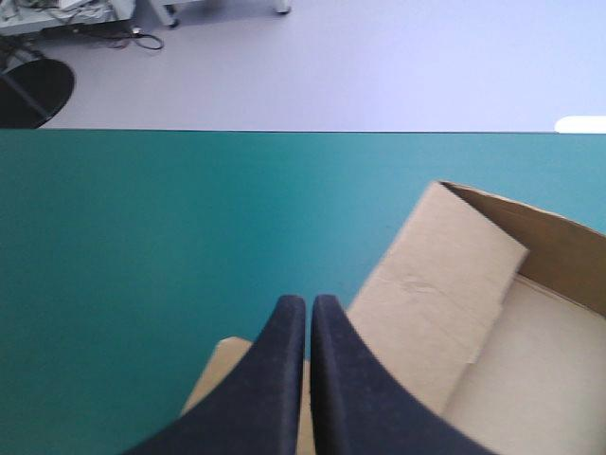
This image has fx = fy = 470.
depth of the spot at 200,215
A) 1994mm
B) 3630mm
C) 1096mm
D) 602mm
D
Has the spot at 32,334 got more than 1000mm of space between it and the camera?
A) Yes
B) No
B
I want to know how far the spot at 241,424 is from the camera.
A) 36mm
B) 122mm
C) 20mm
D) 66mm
D
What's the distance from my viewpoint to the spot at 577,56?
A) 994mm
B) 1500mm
A
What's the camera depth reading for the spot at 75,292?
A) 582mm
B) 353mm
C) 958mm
A
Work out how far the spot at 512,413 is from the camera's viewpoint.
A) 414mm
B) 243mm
A
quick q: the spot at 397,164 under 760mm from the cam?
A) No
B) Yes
B
